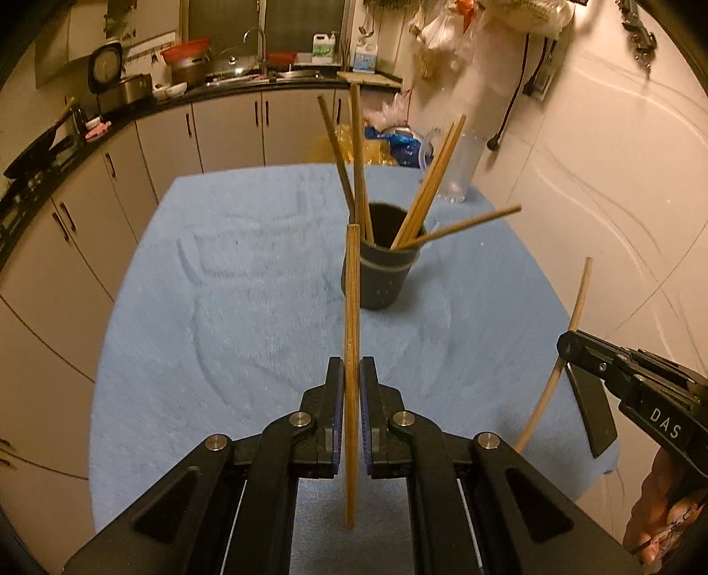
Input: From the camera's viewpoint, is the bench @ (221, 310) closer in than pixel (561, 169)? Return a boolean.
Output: True
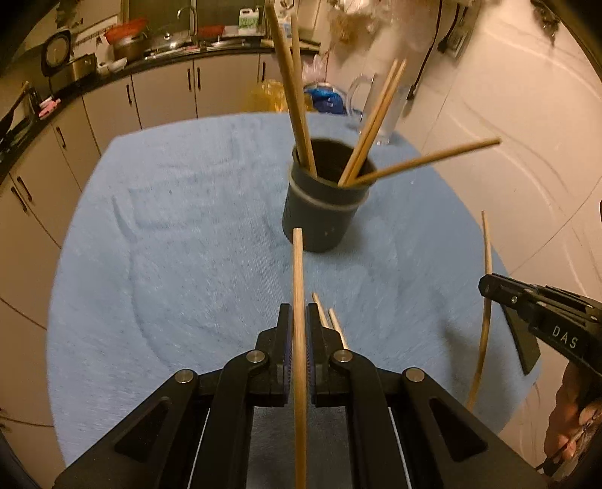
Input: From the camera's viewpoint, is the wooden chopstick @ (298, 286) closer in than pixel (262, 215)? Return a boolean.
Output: True
